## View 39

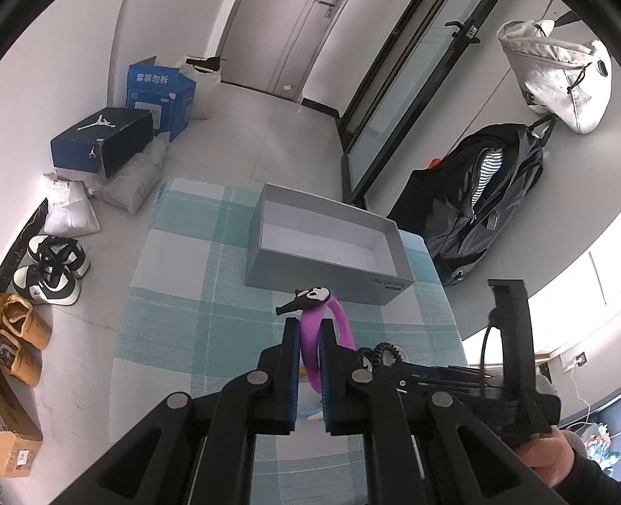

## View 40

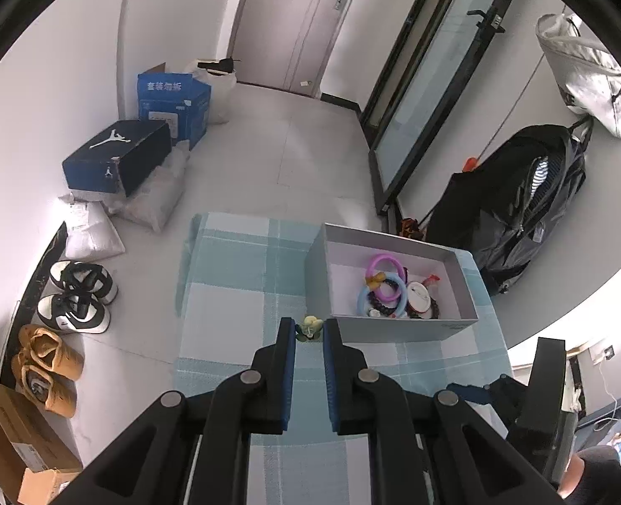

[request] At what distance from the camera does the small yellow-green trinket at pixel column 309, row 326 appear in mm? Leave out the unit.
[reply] 122
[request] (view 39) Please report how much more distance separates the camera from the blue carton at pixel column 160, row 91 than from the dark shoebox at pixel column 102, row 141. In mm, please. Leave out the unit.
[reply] 304
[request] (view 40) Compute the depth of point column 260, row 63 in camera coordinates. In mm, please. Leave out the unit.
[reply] 1720
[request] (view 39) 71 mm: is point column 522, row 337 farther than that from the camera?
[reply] Yes
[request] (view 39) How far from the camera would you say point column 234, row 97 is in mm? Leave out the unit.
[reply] 1632
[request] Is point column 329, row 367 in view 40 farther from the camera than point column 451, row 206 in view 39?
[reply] No
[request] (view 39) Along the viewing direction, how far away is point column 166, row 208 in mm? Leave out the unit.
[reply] 272
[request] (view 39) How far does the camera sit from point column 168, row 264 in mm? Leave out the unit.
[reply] 233
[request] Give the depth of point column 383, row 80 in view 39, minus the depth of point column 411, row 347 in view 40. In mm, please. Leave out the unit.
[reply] 1190
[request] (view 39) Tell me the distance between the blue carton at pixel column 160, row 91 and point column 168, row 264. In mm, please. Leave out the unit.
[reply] 1039
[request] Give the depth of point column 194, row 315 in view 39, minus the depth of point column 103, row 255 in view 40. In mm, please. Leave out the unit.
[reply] -380
